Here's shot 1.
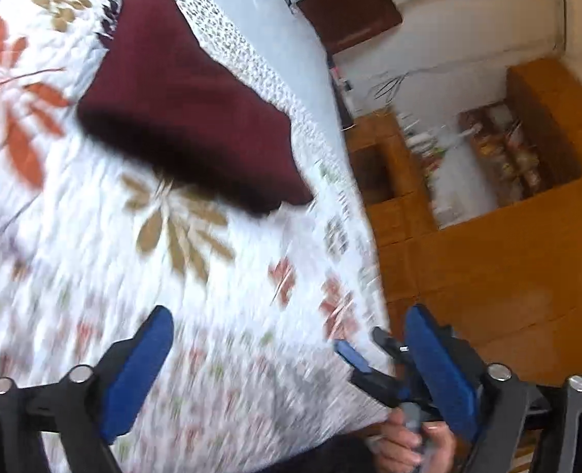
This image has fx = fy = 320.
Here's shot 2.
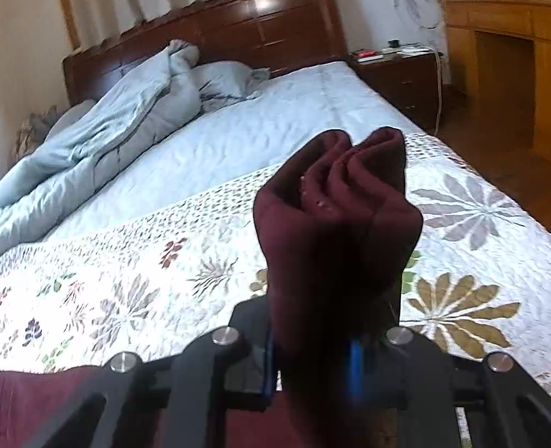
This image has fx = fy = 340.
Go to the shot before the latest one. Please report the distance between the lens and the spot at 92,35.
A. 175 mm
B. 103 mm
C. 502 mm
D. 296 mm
A. 175 mm
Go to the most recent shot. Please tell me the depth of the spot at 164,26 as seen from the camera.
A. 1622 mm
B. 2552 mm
A. 1622 mm
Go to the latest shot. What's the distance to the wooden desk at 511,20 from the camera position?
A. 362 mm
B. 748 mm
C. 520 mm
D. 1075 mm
D. 1075 mm
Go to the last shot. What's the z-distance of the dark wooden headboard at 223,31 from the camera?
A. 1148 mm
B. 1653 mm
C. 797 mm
B. 1653 mm
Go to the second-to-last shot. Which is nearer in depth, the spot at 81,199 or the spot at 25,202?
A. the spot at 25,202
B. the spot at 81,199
A. the spot at 25,202
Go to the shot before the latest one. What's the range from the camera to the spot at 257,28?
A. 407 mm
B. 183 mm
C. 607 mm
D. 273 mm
C. 607 mm
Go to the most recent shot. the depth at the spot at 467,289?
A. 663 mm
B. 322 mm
B. 322 mm
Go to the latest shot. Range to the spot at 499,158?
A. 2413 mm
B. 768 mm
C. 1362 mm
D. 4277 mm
C. 1362 mm
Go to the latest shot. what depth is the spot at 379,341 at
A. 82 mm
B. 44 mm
A. 82 mm
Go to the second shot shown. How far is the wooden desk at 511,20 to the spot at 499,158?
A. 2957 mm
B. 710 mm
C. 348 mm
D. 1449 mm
B. 710 mm
